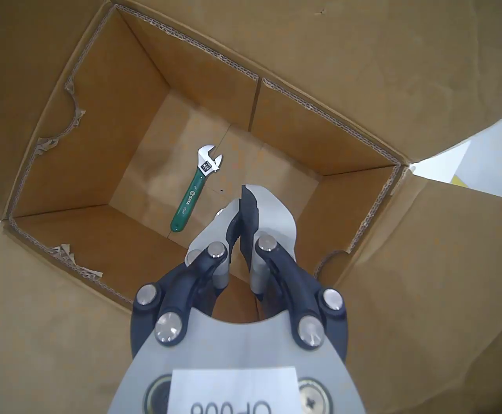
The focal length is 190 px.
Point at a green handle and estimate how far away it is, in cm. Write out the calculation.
Position in the image: (182, 216)
Edges: (174, 231), (202, 173)
Apparent size = √((202 - 174)² + (231 - 173)²) = 64 px
Actual size ≈ 10.7 cm
Distance = focal length · actual size / apparent size = 190 · 10.7 / 64 = 31.8 cm
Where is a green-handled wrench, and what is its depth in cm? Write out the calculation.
Position in the image: (206, 166)
Edges: (181, 230), (214, 145)
Apparent size = √((214 - 181)² + (230 - 145)²) = 91 px
Actual size ≈ 15.0 cm
Distance = focal length · actual size / apparent size = 190 · 15.0 / 91 = 31.3 cm
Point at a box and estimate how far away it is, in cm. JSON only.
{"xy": [262, 81], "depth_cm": 15.9}
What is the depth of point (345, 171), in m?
0.238
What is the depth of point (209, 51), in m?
0.158
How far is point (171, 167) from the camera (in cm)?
31.6
